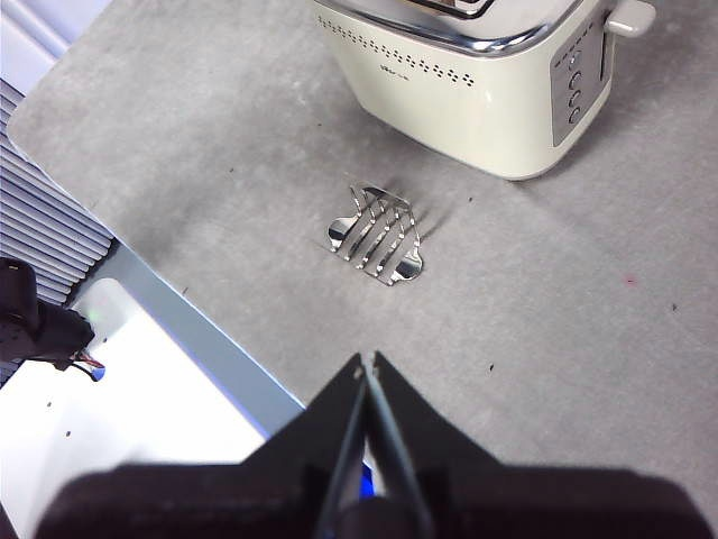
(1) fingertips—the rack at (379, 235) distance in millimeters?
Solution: around 392 millimetres
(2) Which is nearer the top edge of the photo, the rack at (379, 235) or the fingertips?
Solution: the rack at (379, 235)
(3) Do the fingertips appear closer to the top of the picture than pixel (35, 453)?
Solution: yes
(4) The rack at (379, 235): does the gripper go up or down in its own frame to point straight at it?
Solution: down
